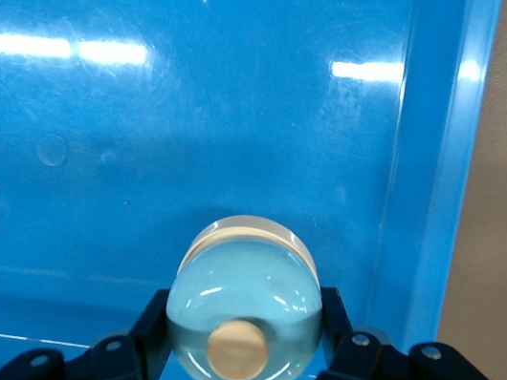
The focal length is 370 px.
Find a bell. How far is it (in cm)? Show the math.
Location: (244, 311)
Edges: (166, 306), (321, 306)
Apparent span = 321 − 166 = 155 px
True span ≈ 5.4 cm
Depth = focal length × true span / apparent span = 370 × 5.4 / 155 = 12.9 cm
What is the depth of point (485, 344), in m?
0.20
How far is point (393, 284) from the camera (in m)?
0.18
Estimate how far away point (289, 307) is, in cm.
12.2
